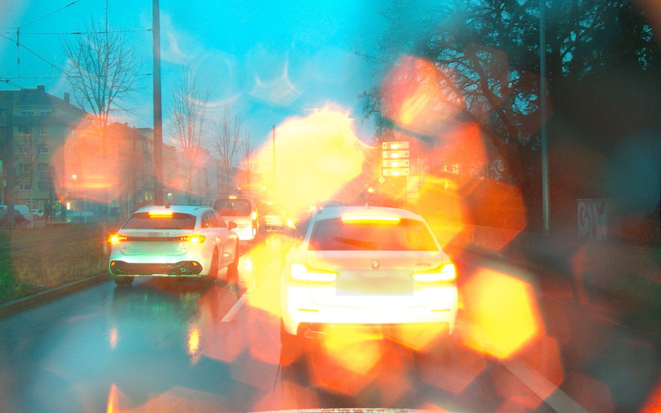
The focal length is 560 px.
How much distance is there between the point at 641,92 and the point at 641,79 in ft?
0.66

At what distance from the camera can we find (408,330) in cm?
515

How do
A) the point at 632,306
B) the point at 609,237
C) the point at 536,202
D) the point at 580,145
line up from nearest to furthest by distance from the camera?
the point at 632,306 → the point at 609,237 → the point at 580,145 → the point at 536,202

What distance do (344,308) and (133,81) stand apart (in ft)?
39.7

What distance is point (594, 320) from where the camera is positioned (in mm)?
7589

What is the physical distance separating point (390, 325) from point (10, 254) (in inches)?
585

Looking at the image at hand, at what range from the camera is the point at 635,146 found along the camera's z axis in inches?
388

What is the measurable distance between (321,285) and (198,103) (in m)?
21.7

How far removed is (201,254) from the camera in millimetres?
9699

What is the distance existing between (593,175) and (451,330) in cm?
1104

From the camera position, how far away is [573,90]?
569 inches

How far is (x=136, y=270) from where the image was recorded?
31.1ft

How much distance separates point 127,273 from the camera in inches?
369

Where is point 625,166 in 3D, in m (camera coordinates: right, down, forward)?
(5.24, -0.64, 10.07)

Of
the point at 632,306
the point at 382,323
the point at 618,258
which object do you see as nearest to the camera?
the point at 382,323

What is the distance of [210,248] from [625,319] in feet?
21.7

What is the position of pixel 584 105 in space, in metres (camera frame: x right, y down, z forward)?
(5.45, -2.05, 12.23)

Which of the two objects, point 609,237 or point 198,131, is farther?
point 198,131

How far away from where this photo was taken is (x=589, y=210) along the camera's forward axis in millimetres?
12021

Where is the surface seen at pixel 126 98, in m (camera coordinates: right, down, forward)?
(-5.59, -2.67, 14.86)

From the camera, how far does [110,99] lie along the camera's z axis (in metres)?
15.0

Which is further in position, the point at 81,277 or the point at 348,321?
the point at 81,277

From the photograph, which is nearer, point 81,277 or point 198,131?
point 81,277
